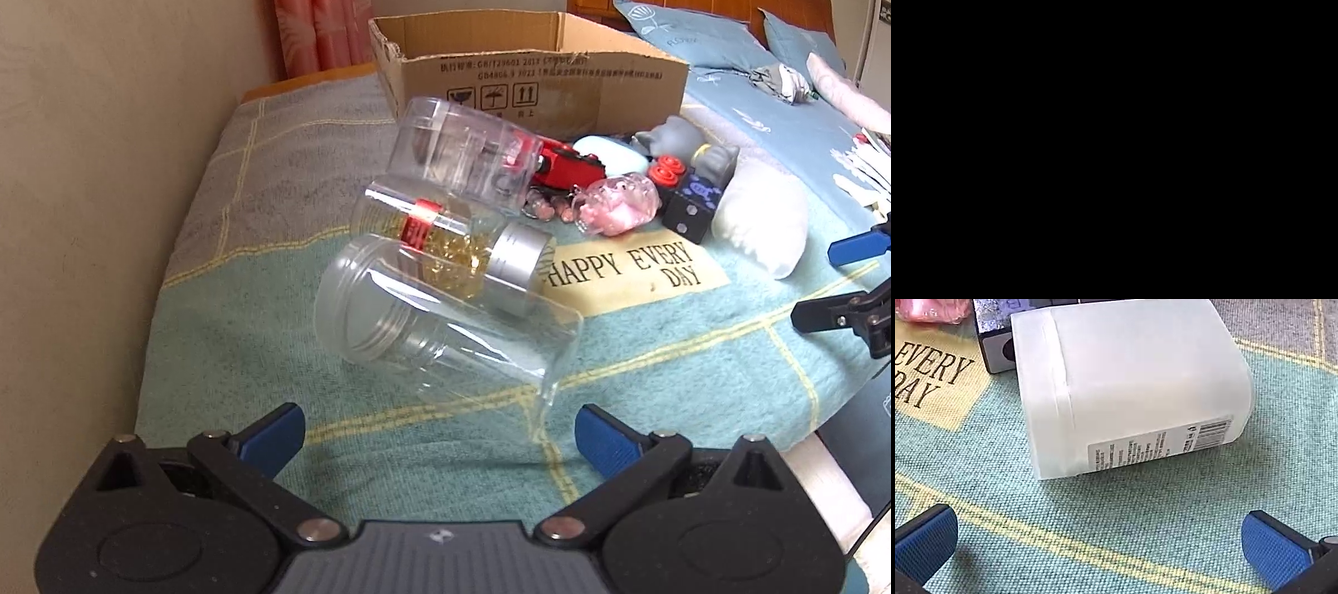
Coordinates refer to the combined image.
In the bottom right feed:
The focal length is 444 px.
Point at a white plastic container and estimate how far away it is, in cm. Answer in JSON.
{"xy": [1133, 382], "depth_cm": 15.0}
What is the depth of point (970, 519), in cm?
15.7
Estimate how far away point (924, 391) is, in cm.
19.3
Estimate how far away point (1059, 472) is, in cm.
15.4
